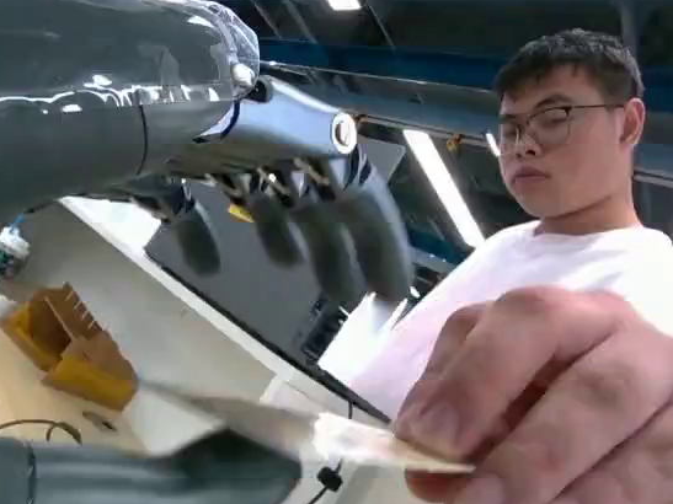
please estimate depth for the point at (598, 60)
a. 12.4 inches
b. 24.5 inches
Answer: b. 24.5 inches
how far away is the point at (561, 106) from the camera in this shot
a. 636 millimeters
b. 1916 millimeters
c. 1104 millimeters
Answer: a. 636 millimeters
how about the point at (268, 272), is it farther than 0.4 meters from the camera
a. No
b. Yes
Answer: b. Yes
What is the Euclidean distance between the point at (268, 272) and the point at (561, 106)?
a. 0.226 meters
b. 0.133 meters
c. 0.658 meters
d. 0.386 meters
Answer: d. 0.386 meters
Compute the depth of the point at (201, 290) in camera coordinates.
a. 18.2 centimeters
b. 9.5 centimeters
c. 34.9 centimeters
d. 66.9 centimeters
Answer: d. 66.9 centimeters
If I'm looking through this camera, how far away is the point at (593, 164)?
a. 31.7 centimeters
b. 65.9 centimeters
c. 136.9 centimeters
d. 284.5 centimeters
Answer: b. 65.9 centimeters
